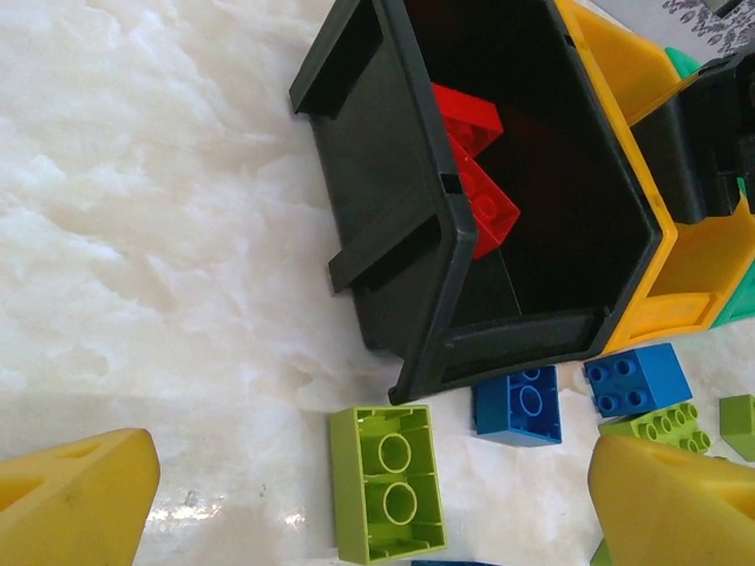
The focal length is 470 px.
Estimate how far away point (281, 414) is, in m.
0.167
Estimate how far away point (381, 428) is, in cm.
16.9
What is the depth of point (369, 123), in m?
0.180
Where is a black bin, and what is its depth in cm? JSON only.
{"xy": [544, 300], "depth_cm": 23.1}
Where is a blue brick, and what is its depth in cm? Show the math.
Location: (641, 380)
Edges: (595, 393), (681, 369)
Size in the image = √((681 - 595)² + (393 - 369)²) = 89 px
Actual size ≈ 4.9 cm
Distance from the camera = focal length × actual size / size in the image = 470 × 4.9 / 89 = 25.9 cm
